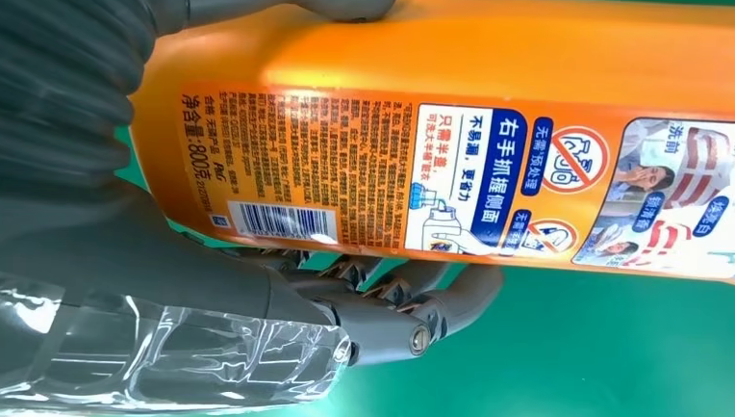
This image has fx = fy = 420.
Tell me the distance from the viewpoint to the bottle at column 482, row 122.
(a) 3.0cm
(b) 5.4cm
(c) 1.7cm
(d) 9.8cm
d
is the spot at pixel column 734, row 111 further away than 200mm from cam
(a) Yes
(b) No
b
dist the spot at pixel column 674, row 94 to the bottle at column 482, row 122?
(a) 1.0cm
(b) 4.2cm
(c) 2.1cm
b
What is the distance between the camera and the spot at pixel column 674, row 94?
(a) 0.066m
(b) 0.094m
b
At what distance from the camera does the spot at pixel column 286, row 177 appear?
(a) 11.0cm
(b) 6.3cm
a
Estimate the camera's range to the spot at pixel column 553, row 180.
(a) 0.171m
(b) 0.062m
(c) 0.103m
c
